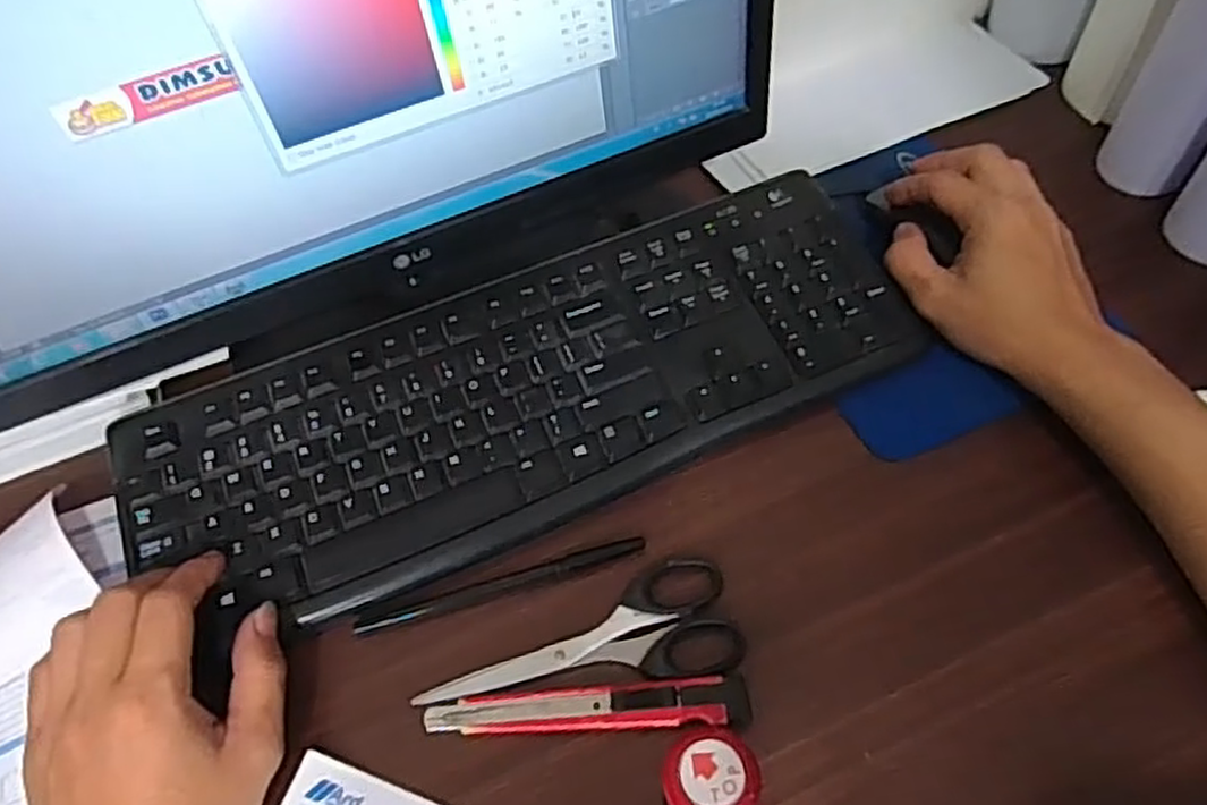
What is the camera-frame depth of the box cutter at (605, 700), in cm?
37.5
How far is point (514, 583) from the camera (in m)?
0.413
